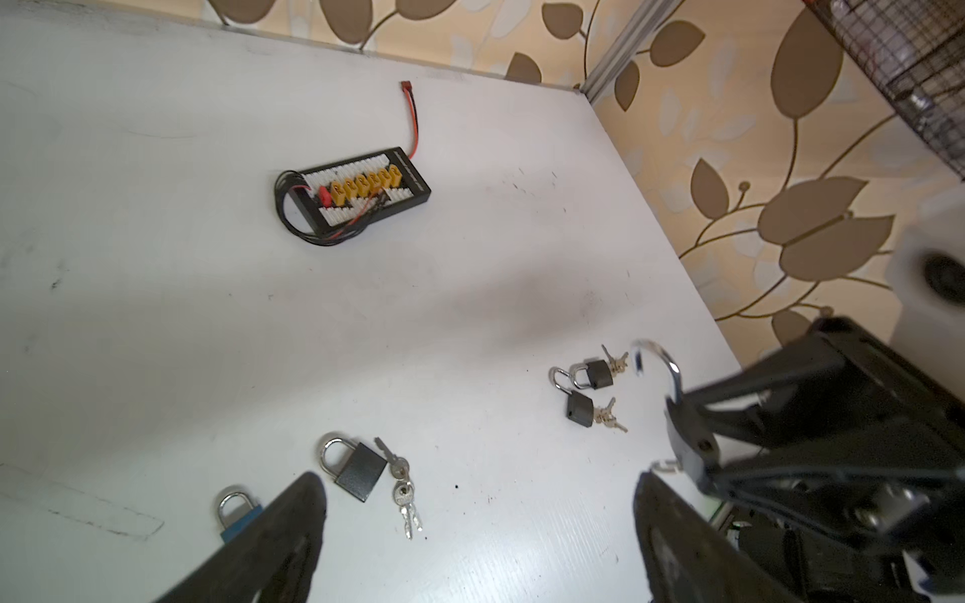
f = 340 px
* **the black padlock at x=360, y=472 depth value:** 26.3 centimetres
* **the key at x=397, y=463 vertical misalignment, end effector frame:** down 15.7 centimetres
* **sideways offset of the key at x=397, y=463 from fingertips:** left 7.0 centimetres
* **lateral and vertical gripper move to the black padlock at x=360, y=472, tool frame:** left 9.3 centimetres; down 14.2 centimetres
